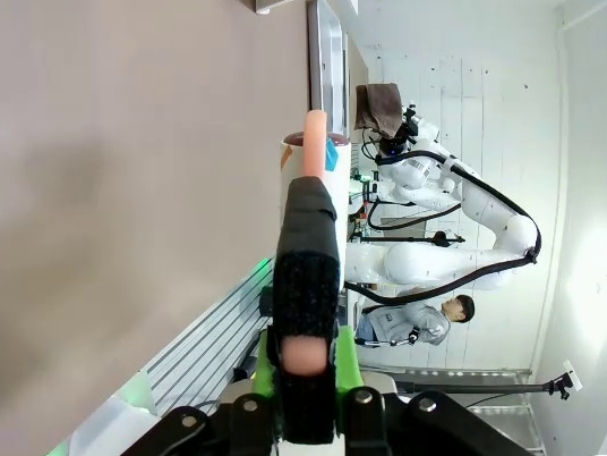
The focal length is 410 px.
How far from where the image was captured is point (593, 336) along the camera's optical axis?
2798mm

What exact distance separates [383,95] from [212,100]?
689 mm

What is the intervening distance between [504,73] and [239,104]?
425.7 centimetres

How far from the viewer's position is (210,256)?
0.427 meters

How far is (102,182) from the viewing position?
259 millimetres

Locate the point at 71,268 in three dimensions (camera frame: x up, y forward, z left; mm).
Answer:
(-24, 232, 148)

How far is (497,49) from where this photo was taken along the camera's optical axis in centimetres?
376.1

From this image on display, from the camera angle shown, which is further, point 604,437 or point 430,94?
point 430,94

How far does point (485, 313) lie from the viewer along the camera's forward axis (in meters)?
4.217

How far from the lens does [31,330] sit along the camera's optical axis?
0.195 metres

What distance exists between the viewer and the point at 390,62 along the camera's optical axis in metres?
4.102

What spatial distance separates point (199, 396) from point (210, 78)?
537 millimetres

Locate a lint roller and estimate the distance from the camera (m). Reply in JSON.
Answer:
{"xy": [310, 175], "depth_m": 0.164}

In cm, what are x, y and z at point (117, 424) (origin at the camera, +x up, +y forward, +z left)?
(-21.5, 38.6, 20.8)

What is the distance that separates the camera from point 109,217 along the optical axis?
0.267 metres

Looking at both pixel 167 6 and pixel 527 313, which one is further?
pixel 527 313

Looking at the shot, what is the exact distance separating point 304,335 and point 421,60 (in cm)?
448.4

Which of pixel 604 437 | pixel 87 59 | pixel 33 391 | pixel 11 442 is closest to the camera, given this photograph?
pixel 11 442
